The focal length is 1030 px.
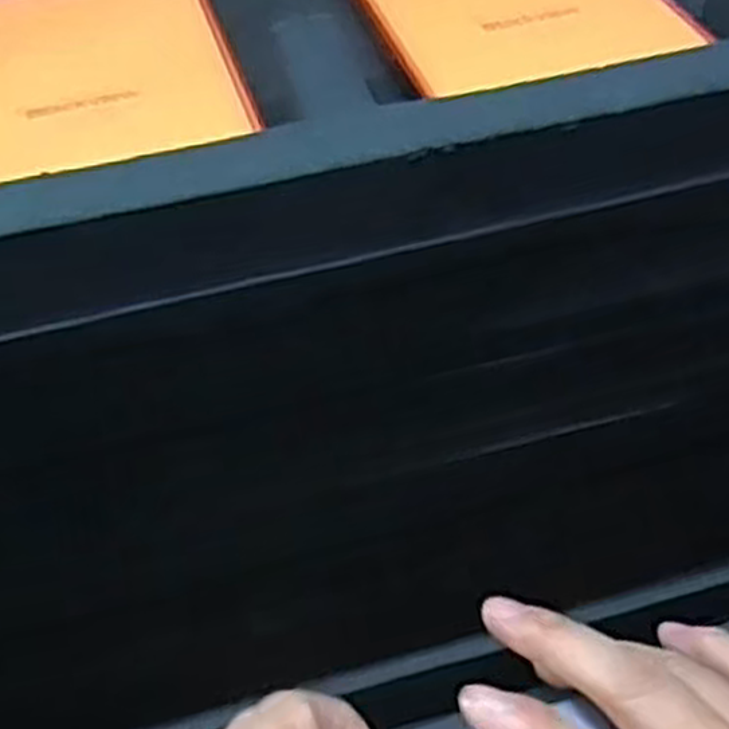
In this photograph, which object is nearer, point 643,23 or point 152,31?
point 643,23

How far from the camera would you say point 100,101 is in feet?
0.837

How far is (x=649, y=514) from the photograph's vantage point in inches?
12.31

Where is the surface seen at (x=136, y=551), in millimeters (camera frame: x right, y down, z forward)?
(-66, 54, 311)

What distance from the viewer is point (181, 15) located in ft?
0.929

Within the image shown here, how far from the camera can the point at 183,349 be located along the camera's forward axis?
29.6 centimetres

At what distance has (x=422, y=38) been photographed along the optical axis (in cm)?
26.0

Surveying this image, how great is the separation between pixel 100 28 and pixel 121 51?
0.015 metres

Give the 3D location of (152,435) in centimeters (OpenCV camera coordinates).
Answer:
(-6.1, 2.0, 30.5)

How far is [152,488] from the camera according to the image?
309mm

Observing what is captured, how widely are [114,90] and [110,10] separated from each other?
0.148 ft

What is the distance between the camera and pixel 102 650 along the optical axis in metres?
0.314

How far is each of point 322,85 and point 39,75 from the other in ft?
0.235

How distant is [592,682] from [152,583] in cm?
13.2

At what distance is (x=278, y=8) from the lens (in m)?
0.301

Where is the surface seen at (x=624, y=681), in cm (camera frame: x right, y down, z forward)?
(6.9, 8.3, 26.8)

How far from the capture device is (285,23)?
292mm

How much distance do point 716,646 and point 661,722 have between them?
1.98 inches
